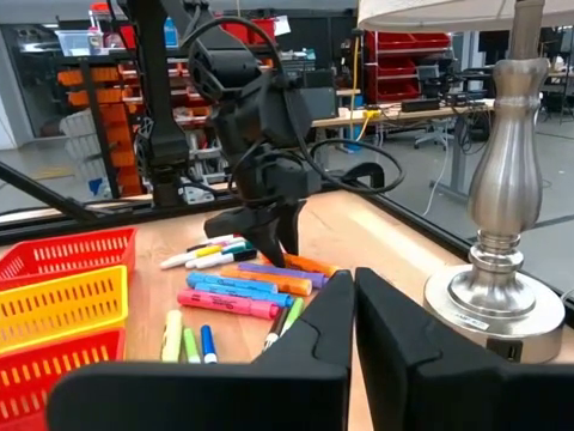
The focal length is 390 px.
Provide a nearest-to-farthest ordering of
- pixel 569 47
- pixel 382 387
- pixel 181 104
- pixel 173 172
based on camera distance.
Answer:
pixel 382 387 < pixel 173 172 < pixel 181 104 < pixel 569 47

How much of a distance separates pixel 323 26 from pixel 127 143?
3351 mm

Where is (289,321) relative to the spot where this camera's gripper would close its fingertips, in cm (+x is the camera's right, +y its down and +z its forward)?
(-1.4, 8.9, 28.5)

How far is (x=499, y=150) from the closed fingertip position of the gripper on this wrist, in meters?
0.266

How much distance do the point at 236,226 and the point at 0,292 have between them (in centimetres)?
24.2

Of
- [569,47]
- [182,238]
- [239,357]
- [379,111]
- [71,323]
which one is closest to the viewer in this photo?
[239,357]

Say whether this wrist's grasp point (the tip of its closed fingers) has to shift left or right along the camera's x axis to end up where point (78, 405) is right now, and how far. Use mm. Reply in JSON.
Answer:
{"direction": "left", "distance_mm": 38}

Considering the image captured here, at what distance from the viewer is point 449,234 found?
0.543 meters

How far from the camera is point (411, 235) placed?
0.586m

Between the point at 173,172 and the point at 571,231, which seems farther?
the point at 571,231

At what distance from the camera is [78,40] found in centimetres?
265.8

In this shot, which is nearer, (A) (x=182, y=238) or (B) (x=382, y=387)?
(B) (x=382, y=387)

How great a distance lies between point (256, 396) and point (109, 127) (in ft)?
9.467

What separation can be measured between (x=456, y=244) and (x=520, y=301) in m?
0.188

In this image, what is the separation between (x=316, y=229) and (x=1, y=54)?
5656 mm

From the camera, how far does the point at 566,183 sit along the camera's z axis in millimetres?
3262

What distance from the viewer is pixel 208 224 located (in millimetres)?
442

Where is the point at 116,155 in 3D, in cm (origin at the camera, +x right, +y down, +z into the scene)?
(-113.5, -40.3, 266.7)

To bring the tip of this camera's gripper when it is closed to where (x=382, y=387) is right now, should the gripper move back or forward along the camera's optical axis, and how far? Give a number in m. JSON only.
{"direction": "back", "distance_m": 0.032}

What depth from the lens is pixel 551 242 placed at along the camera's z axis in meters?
2.303

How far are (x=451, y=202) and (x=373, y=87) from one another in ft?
8.075

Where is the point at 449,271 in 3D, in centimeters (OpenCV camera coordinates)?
(17.5, 6.0, 40.7)

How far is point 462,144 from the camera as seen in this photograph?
2.927m

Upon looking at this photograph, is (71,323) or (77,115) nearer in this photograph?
(71,323)

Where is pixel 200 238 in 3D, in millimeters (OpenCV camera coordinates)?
(-139, 38, 636)

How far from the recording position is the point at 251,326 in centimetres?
40.9

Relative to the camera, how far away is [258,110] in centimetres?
40.0
